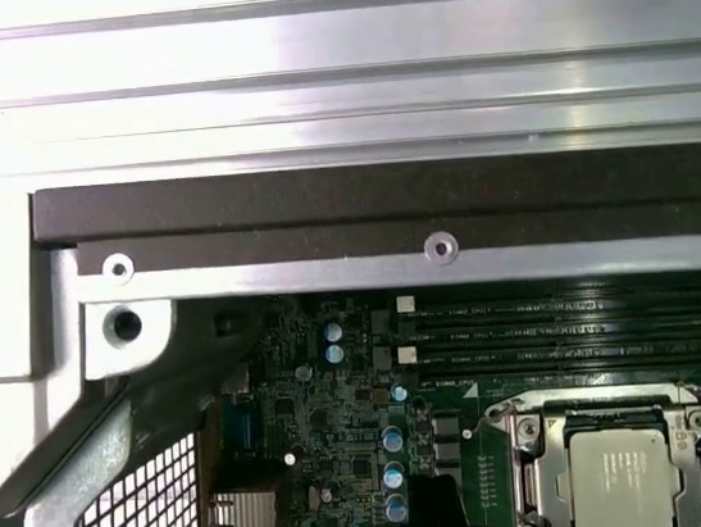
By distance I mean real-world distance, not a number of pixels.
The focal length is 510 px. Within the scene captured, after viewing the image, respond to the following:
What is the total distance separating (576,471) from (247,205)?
0.190 m

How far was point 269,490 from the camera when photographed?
19.7 centimetres

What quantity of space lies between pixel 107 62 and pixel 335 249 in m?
0.247

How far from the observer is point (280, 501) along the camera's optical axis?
202 mm

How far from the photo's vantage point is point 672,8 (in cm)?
24.6

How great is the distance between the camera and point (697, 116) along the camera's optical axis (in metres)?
0.244

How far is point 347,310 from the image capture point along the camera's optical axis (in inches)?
8.84

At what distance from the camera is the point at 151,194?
7.9cm

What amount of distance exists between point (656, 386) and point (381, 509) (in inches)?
5.02

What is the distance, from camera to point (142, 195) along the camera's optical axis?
79mm

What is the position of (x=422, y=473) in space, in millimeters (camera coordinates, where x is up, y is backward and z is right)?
(-89, -217, 31)

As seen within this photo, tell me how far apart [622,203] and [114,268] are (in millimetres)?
78

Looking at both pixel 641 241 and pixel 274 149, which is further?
pixel 274 149

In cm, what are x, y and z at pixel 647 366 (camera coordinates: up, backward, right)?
(-4.3, -21.1, 12.5)

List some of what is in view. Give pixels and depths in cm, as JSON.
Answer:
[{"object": "thin silvery metal cpu cover", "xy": [529, 459], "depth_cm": 21.0}, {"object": "black-rimmed case wall", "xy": [399, 201], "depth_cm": 7.6}, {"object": "green board", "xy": [336, 459], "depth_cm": 22.1}]

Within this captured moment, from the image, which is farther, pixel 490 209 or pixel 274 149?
pixel 274 149

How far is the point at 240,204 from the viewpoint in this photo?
78mm

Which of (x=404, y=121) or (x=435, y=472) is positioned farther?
(x=404, y=121)
